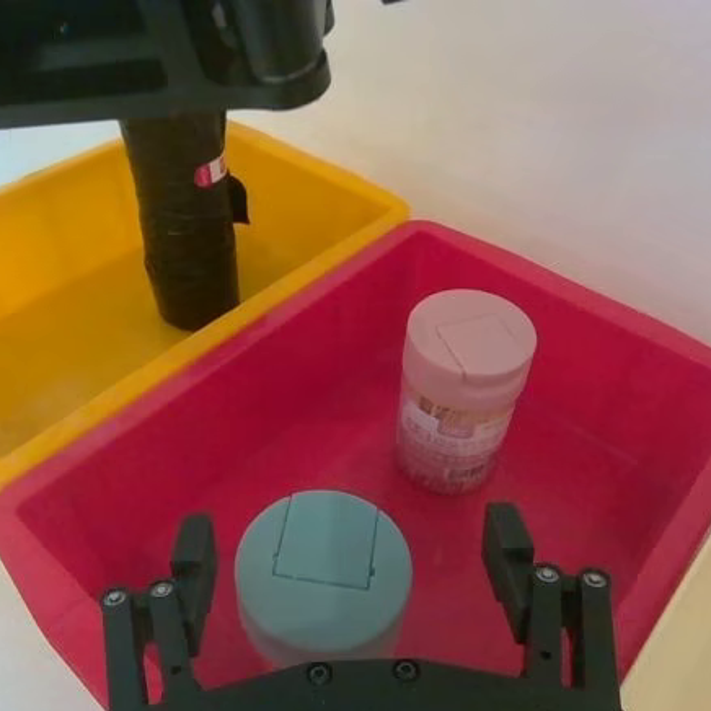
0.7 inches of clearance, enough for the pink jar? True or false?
false
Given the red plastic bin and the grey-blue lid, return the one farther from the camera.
the red plastic bin
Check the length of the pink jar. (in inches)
around 3.5 inches
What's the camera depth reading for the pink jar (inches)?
around 9.4 inches
